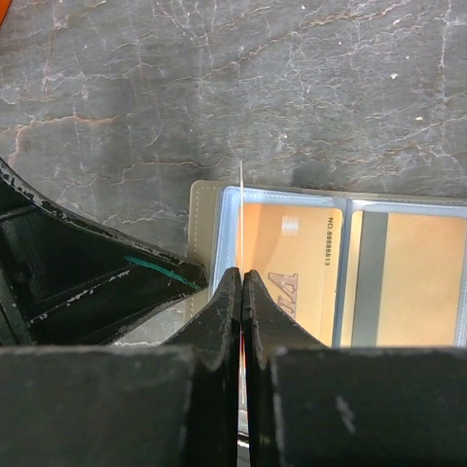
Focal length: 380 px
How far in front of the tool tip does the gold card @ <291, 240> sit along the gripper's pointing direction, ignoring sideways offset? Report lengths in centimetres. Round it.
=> 4 centimetres
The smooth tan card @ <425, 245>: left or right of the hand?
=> Right
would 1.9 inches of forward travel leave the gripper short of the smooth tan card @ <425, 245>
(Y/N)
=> N
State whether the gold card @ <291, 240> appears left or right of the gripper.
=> Right
